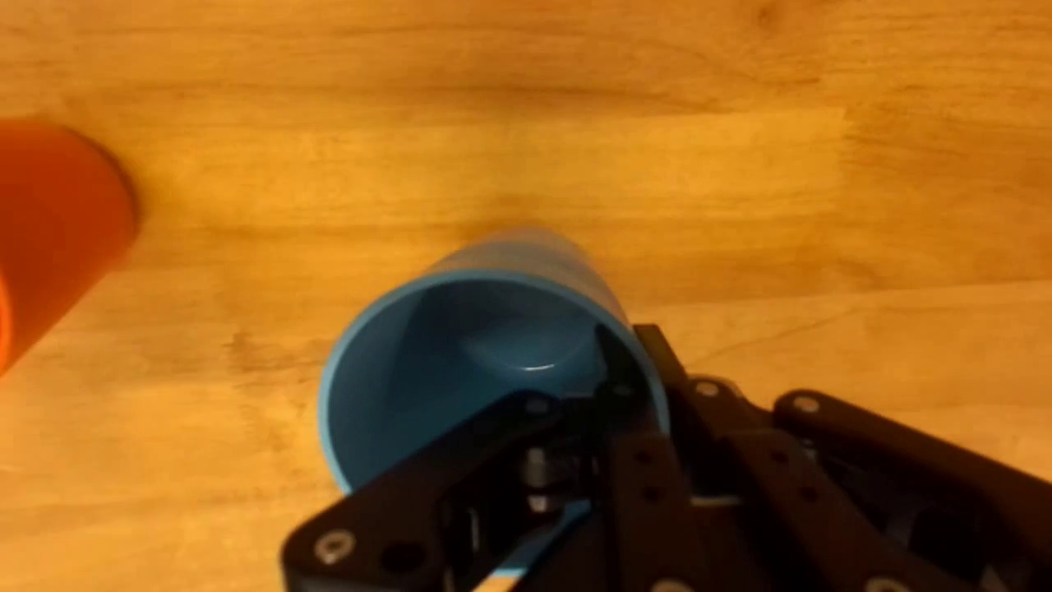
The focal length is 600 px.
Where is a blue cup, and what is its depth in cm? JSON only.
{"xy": [477, 334], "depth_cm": 21.7}
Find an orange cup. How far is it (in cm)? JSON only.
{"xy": [67, 206], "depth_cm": 17.8}
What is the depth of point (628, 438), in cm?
10.2
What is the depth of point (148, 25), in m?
0.20
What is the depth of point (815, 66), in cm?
22.1
